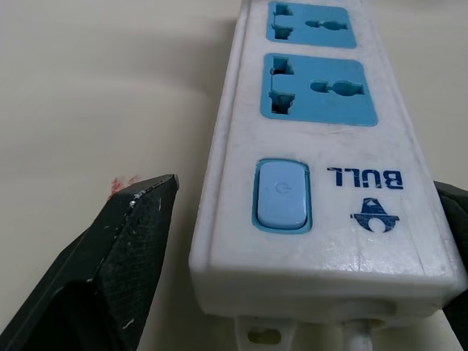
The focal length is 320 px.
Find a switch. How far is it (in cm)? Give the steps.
Location: (281, 195)
Endpoints: (254, 196), (309, 196)
Size in the image = 309 - 254 = 55 px
True size ~ 1.3 cm
Distance = focal length * true size / size in the image = 320 * 1.3 / 55 = 7.6 cm
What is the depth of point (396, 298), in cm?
6.4
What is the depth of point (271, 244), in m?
0.065
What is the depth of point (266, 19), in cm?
12.5
